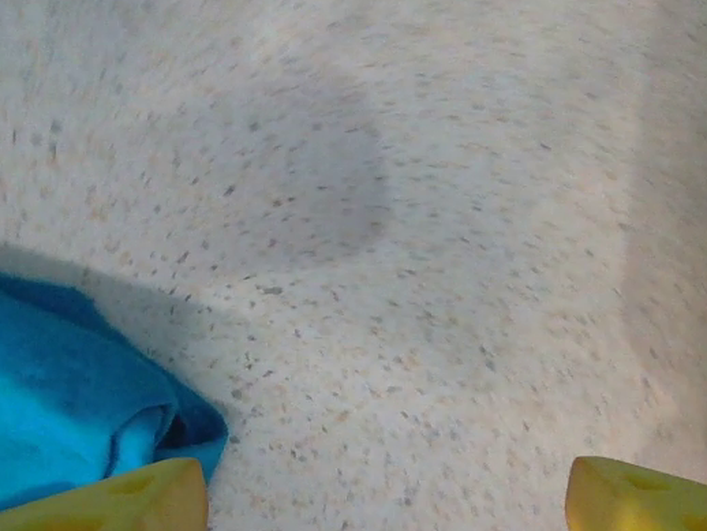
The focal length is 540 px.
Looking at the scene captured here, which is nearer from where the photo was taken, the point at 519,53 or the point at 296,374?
the point at 296,374

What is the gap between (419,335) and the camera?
9.16 inches

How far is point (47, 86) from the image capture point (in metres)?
0.224

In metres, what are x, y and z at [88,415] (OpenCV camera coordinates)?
(-0.077, 0.044, 0.156)

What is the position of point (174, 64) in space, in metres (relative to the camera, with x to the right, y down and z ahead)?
(-0.078, -0.087, 0.238)

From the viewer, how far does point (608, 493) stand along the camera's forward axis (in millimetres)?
75

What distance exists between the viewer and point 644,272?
26.7 cm

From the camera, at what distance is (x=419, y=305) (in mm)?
236

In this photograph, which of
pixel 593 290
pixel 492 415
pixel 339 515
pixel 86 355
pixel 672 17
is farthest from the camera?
pixel 672 17

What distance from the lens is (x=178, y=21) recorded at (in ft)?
0.800

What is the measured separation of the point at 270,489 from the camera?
0.671 ft

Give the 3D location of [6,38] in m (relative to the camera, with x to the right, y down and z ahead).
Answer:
(-0.140, -0.091, 0.225)

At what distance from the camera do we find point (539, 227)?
0.851 feet

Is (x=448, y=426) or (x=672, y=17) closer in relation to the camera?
(x=448, y=426)

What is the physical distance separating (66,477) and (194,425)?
4.6cm

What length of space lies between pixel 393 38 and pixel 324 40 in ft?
0.116

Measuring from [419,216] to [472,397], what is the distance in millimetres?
85

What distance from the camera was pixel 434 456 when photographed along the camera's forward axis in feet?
0.725

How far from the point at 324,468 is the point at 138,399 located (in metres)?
0.083

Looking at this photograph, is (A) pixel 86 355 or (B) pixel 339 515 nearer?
(A) pixel 86 355

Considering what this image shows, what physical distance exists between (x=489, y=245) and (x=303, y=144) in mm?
98

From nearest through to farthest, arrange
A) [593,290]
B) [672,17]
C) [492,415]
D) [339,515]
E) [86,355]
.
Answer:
[86,355]
[339,515]
[492,415]
[593,290]
[672,17]

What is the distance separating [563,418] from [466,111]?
0.155 metres
